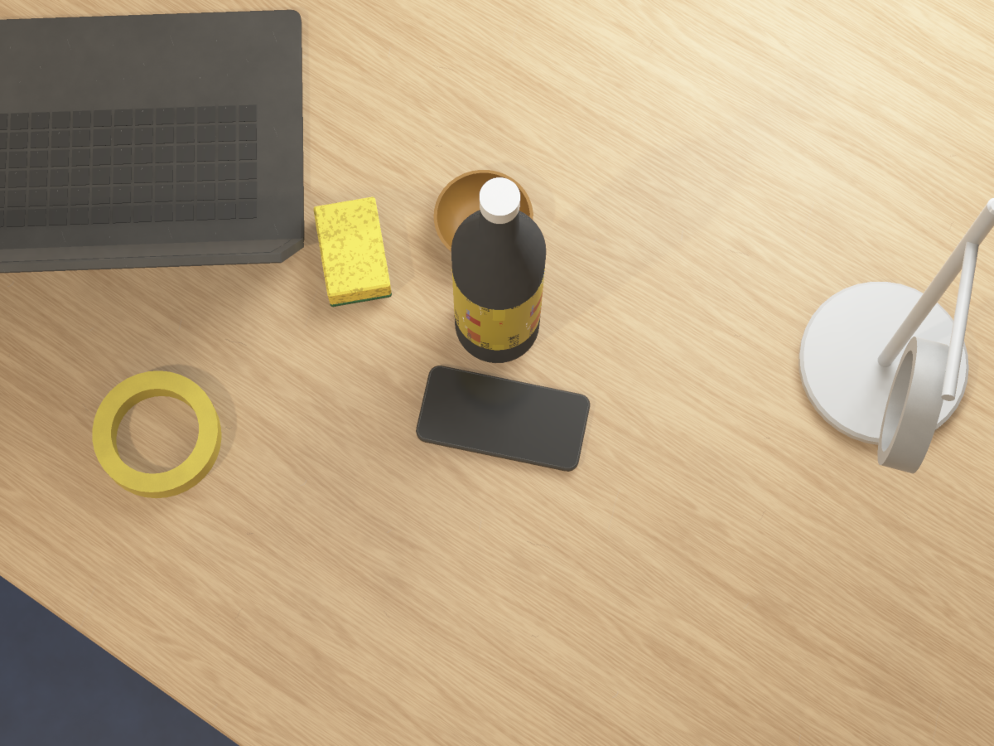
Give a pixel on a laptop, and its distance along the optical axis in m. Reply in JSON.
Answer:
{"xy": [151, 141], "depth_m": 1.669}

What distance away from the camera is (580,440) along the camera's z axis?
1.597m

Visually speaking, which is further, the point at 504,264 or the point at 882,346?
the point at 882,346

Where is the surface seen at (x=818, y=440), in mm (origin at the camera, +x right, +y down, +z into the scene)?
(283, 59, 1606)

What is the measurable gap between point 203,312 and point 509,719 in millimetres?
453

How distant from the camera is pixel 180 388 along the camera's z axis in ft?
5.221

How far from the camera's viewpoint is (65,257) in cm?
146.8

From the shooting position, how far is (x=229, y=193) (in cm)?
165.5

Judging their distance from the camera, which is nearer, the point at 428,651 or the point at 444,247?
the point at 428,651

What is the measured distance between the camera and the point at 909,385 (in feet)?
4.217

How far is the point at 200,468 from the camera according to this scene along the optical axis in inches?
61.86

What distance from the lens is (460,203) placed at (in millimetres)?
1660

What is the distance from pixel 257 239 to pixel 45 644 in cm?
88.5

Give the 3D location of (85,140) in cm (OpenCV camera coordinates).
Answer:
(-37.6, -21.2, 166.9)

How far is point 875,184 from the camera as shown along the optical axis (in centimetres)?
167.5

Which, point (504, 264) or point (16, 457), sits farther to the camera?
point (16, 457)

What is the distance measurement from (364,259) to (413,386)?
12.1 centimetres

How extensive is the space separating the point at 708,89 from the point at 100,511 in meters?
0.673
